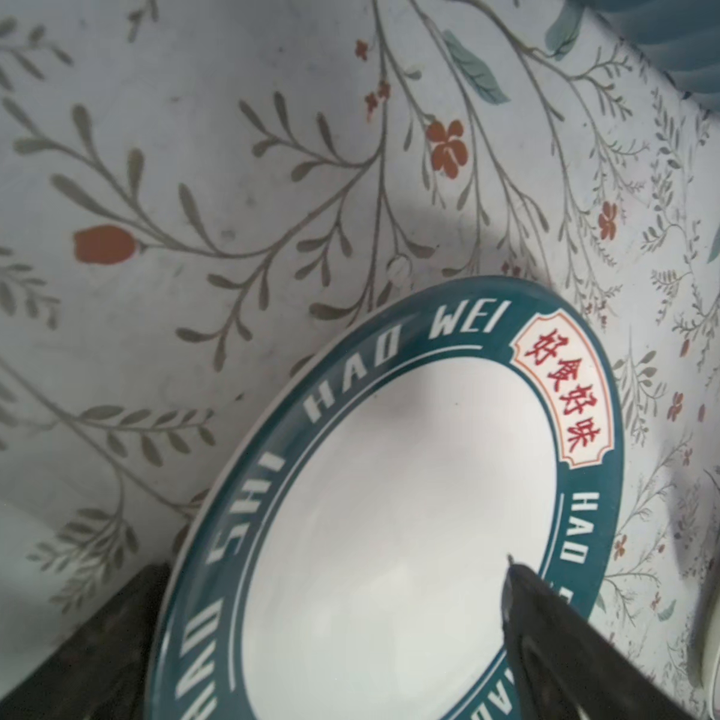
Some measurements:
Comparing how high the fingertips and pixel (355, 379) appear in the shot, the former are lower.
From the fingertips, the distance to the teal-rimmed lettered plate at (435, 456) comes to 5.4 centimetres.
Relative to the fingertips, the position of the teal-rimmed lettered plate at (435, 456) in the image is higher.
